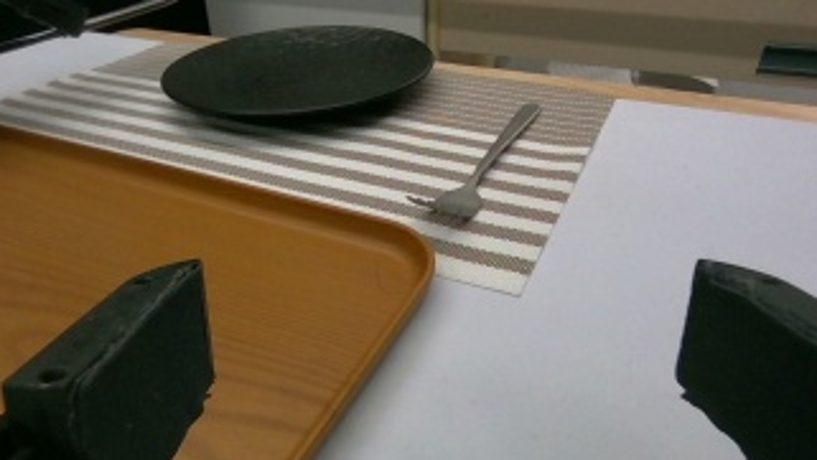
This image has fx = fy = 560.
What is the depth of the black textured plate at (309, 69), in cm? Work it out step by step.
Physical size ~ 20.3 cm
Edges: (161, 85), (432, 58)
Size in pixels = sqrt((432 - 161)**2 + (85 - 58)**2) = 272 px
Depth = focal length * physical size / size in pixels = 560 * 20.3 / 272 = 41.8 cm
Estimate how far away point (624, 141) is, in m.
0.349
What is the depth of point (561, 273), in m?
0.243
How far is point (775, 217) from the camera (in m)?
0.274
